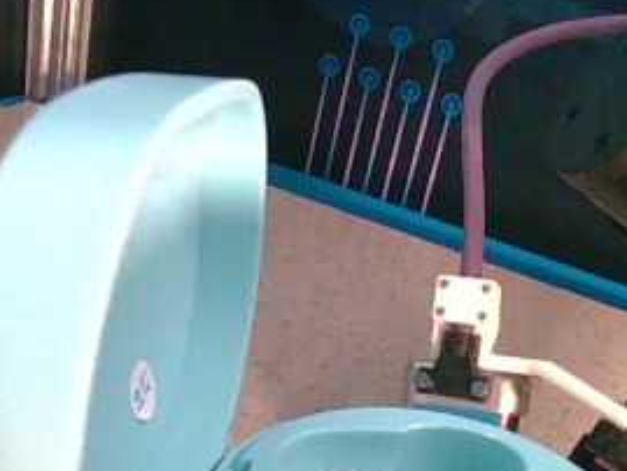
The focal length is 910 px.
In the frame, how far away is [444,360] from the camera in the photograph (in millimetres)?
292

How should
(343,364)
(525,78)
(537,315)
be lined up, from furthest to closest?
(525,78), (537,315), (343,364)

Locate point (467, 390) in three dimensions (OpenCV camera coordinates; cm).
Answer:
(5.0, 5.1, 29.1)

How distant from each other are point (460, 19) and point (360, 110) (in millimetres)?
114

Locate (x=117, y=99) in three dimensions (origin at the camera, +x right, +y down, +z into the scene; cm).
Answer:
(-1.3, -0.9, 6.3)

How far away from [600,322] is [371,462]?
567 millimetres

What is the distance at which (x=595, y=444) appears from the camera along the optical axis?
0.251 m

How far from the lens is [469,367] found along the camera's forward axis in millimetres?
291

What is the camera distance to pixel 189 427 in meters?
0.091

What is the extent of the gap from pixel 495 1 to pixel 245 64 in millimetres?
225

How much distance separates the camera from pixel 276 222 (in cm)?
67.5

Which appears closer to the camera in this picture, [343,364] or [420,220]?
[343,364]

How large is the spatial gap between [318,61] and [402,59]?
7.4 cm

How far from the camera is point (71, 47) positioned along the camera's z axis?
0.856m

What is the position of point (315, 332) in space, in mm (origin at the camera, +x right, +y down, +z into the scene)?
(2, 57, 531)

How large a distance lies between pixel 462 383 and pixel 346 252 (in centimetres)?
36.1

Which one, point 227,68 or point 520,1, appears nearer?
point 520,1

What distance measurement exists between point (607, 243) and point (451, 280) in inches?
18.40

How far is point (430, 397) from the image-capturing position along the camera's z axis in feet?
0.964

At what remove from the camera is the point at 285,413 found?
1.470 feet

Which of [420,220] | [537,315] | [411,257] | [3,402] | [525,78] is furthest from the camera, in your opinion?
[420,220]

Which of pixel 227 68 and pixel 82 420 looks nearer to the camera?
pixel 82 420

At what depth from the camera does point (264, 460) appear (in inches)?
3.33
